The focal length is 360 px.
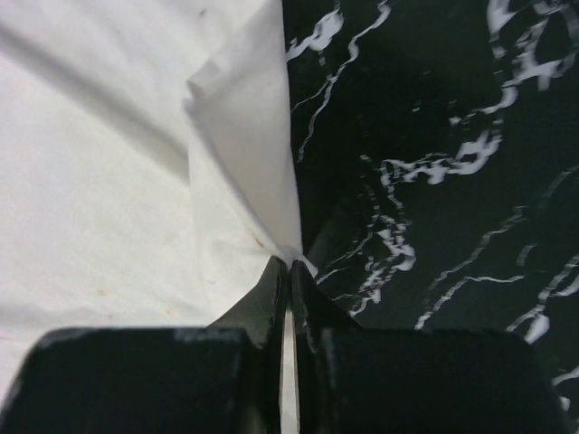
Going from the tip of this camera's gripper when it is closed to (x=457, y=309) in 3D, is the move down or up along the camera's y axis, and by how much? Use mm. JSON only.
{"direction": "down", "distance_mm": 38}

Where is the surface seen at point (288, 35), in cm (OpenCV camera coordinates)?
(-0.3, -9.9, 18.8)

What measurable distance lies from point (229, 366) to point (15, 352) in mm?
325

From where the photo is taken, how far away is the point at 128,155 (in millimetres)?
215

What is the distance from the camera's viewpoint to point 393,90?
0.631 feet

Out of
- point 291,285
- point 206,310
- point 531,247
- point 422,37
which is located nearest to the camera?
point 291,285

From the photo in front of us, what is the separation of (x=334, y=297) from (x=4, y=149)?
0.756 feet

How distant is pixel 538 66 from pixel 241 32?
157 millimetres

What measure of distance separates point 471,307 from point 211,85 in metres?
0.21

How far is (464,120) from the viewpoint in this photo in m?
0.19

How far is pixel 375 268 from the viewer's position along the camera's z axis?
225 millimetres

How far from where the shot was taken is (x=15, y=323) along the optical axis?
26.1 cm

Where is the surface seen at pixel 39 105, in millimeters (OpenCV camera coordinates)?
(-153, -70, 211)

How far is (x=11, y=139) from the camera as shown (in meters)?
0.22

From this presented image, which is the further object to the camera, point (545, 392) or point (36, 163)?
point (36, 163)

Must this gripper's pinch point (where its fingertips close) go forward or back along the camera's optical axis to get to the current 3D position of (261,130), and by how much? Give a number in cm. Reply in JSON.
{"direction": "forward", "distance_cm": 4.8}

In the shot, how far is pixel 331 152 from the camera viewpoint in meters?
0.20

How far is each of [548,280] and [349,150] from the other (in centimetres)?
14.9

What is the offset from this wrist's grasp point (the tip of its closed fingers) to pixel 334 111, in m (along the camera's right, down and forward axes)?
(0.025, -0.081, 0.049)

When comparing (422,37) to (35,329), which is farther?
(35,329)

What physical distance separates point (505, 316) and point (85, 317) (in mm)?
290

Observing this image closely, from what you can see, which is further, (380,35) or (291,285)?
(380,35)

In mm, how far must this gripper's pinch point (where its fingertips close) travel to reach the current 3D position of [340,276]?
88

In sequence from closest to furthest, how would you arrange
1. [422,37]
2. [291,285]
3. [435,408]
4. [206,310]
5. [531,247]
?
1. [435,408]
2. [291,285]
3. [422,37]
4. [531,247]
5. [206,310]

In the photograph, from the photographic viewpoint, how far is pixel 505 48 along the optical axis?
0.18 m

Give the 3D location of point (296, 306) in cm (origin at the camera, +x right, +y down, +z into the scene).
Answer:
(0.1, 2.3, 9.5)

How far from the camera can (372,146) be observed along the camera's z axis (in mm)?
202
